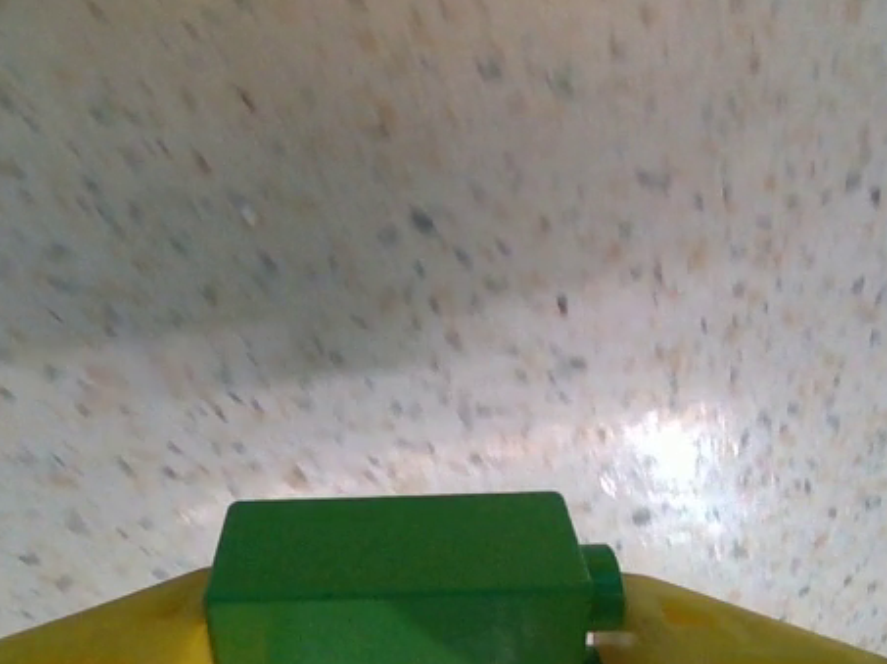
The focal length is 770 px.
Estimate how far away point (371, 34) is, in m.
0.118
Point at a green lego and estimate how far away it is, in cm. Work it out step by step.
Position in the image: (400, 649)
Edge pixels: (214, 651), (585, 638)
Size in pixels = √((585 − 214)² + (651 − 638)²) = 371 px
Physical size ≈ 3.8 cm
Distance = focal length × physical size / size in pixels = 770 × 3.8 / 371 = 7.9 cm
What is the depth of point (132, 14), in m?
0.113
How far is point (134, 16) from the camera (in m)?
0.113
